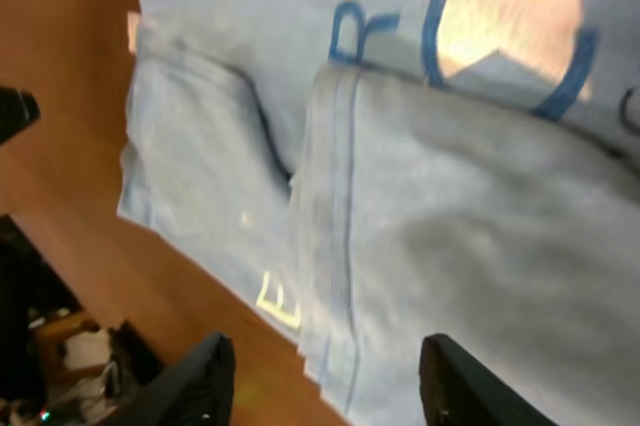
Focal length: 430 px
For the fingertips to be even with the cloth at pixel (531, 246), the arm must advance 4.6 cm.
Compared with the jaws, the cloth at pixel (531, 246) is off to the right.
